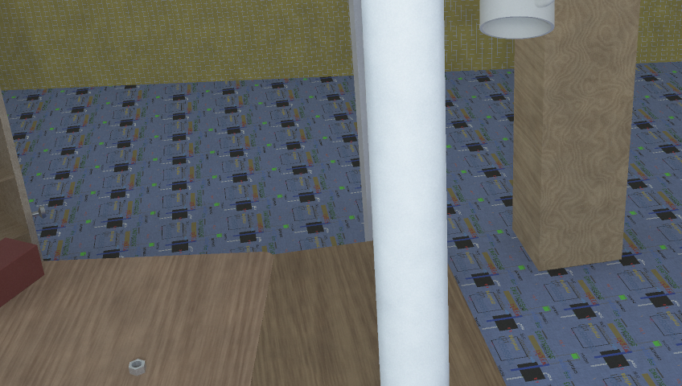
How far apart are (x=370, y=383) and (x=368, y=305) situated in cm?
14.0

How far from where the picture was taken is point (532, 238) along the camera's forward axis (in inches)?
98.72

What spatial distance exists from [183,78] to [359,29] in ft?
6.02

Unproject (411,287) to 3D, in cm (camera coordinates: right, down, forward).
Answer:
(3.7, 5.0, 51.5)

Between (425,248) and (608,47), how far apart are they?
1.86m

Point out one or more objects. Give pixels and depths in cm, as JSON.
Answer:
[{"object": "nut", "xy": [137, 367], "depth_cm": 103.1}]

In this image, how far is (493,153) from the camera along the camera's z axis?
3.13 metres

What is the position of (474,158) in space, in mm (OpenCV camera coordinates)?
(426, -109, 3103)

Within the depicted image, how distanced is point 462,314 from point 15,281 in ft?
1.75

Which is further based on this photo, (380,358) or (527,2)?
(527,2)

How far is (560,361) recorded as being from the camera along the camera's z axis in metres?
2.17

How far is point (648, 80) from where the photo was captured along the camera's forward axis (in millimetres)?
3579

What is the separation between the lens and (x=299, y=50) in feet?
12.47

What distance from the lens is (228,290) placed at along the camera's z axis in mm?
1152

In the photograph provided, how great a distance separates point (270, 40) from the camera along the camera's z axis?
12.432 ft

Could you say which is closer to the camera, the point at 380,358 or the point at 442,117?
the point at 442,117

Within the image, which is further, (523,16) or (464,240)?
(464,240)

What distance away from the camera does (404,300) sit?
1.702 ft
